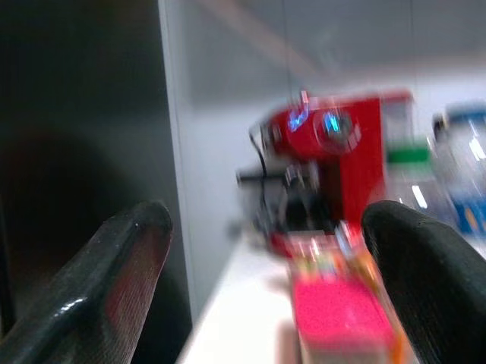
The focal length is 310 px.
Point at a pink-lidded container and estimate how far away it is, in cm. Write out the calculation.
Location: (342, 318)
Opposite edges: (295, 320), (388, 320)
Apparent size = 388 - 295 = 93 px
True size ≈ 6.2 cm
Distance = focal length · true size / apparent size = 310 · 6.2 / 93 = 20.7 cm
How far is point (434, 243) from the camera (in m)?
0.068
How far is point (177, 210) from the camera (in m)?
0.743
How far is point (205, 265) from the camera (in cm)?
81.1
